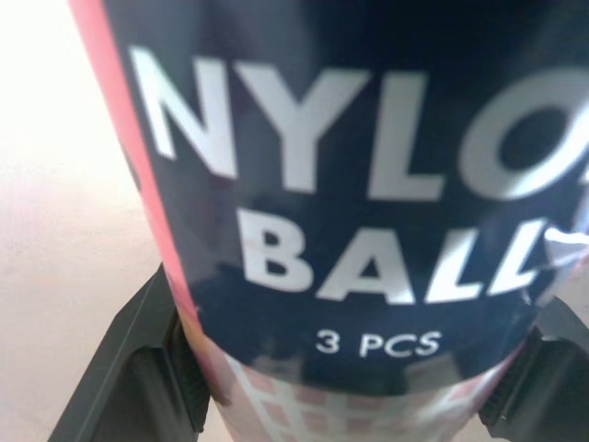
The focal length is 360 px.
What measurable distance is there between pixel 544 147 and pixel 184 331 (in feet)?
0.190

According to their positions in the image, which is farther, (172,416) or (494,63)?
(172,416)

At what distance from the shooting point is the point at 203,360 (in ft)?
0.202

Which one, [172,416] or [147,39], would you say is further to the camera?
[172,416]

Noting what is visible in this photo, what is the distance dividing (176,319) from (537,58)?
61mm

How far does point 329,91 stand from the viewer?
0.121 feet

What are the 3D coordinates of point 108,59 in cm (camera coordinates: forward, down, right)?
(4.4, -2.0, -2.3)

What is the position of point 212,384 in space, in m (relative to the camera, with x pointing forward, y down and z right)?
(0.065, 0.029, -0.015)

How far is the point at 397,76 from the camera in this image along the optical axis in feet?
0.116

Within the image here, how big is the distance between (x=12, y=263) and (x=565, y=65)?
0.468ft

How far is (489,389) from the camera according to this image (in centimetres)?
6.1

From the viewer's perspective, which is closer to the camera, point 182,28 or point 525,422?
point 182,28

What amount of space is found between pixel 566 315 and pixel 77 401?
0.080 m

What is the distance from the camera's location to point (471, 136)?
1.50 inches

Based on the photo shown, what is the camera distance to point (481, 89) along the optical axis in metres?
0.035

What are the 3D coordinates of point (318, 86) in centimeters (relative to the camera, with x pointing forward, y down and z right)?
(3.7, -1.4, 0.2)

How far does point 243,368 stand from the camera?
0.186ft

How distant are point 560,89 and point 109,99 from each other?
5.4 centimetres

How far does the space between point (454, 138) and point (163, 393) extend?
0.060 metres

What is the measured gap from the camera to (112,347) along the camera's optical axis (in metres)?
0.058

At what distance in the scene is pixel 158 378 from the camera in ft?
0.197
